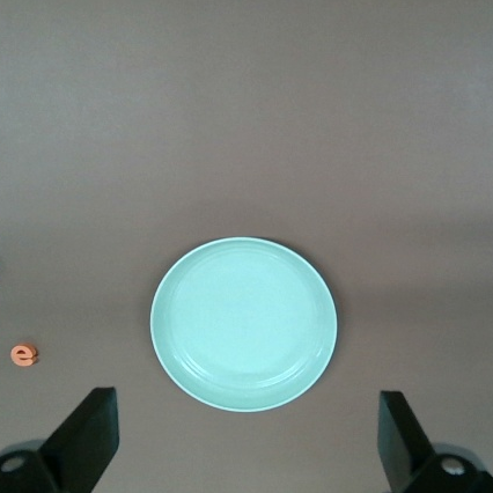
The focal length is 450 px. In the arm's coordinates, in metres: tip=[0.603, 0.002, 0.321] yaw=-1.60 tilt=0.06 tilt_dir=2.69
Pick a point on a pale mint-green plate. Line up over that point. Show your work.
Pale mint-green plate: pixel (244, 325)
Going straight down, the gripper lands at: (275, 245)
Offset right in the picture ≈ -0.036 m
Offset up in the picture ≈ -0.094 m
Picture right, in the arm's axes = (cos(yaw), sin(yaw)) = (cos(-1.60), sin(-1.60)) = (-0.029, -1.000)
Picture up, in the arm's axes = (-sin(yaw), cos(yaw)) = (1.000, -0.029)
Move = offset right × picture right + offset up × picture up = -0.036 × (-0.029, -1.000) + (-0.094) × (1.000, -0.029) = (-0.093, 0.039) m
New position = tip + move = (0.603, 0.002) + (-0.093, 0.039) = (0.510, 0.041) m
Distance to move = √((-0.093)² + 0.039²) = 0.101 m
Already lined up (within 0.02 m)? 0.101 ≥ 0.02, so no
